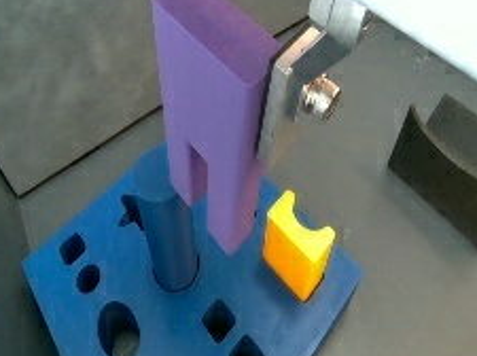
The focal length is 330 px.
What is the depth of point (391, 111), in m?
0.47
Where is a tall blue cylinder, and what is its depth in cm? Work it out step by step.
Pixel: (166, 219)
Edges: (143, 225), (192, 213)
Size in pixels = √((192 − 143)² + (225 − 213)²) = 50 px
Real size ≈ 3.8 cm
Depth = focal length × real size / size in pixels = 330 × 3.8 / 50 = 25.1 cm
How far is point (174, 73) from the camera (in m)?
0.15
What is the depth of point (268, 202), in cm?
34.1
